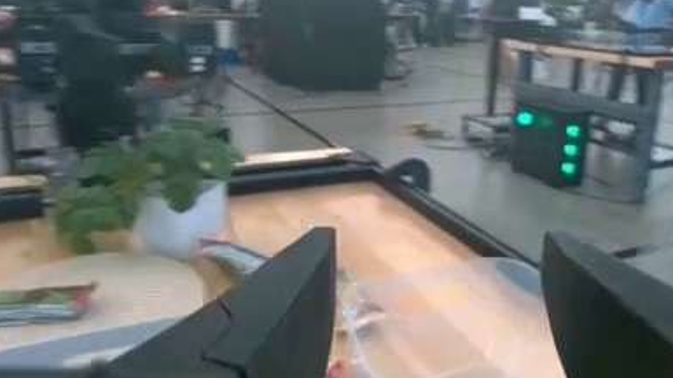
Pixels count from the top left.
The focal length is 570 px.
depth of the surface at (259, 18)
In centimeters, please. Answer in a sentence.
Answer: In camera coordinates, the surface at (259, 18) has a depth of 484.3 cm.
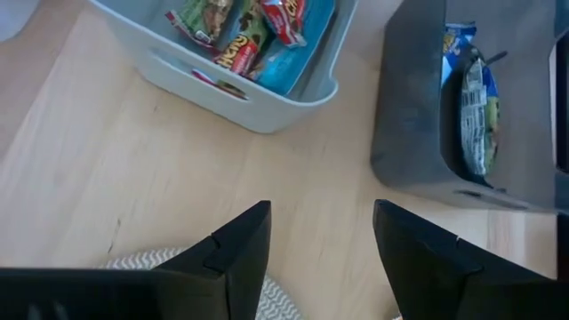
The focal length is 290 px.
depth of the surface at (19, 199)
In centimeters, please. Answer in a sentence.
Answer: In camera coordinates, the surface at (19, 199) has a depth of 16.6 cm.
